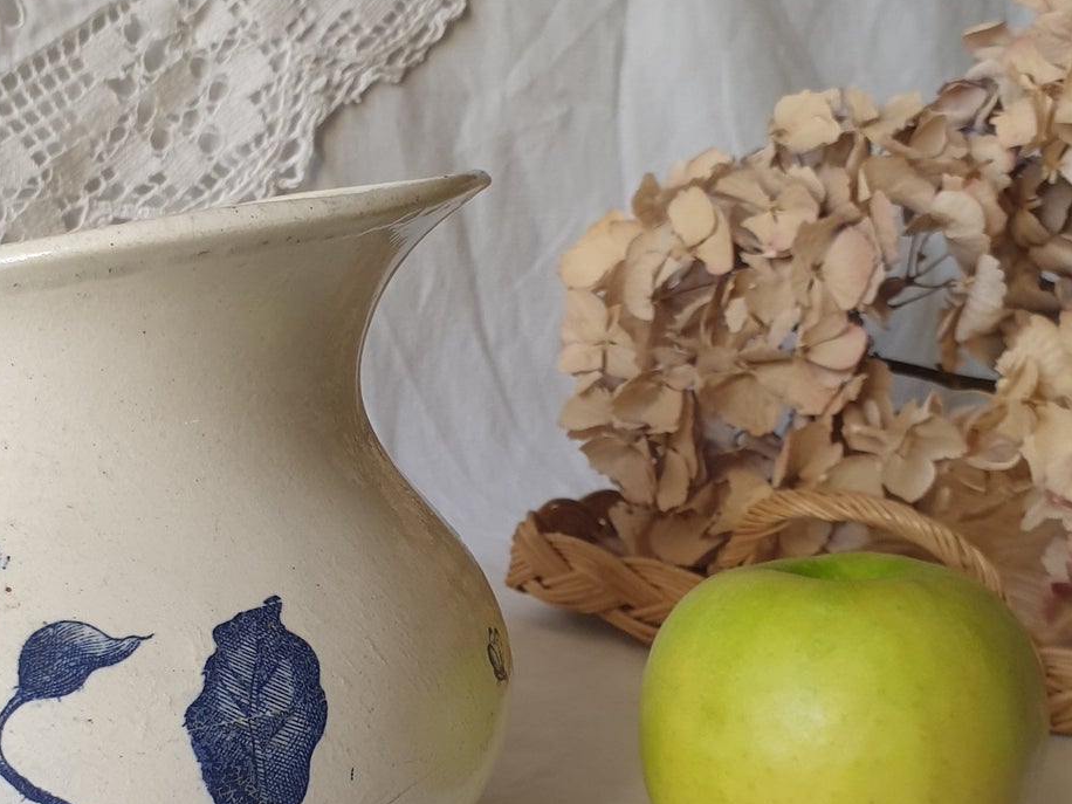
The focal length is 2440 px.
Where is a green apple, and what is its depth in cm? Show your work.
Position in the image: (842, 740)
Endpoints: (641, 729), (1040, 747)
Size in pixels = sqrt((1040 - 641)^2 + (747 - 729)^2) = 399 px
Actual size: about 7.7 cm
Depth = focal length * actual size / size in pixels = 2440 * 7.7 / 399 = 47.1 cm
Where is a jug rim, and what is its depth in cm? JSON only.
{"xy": [78, 246], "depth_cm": 40.7}
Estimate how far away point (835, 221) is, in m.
0.62
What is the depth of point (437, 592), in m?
0.46
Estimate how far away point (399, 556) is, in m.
0.46
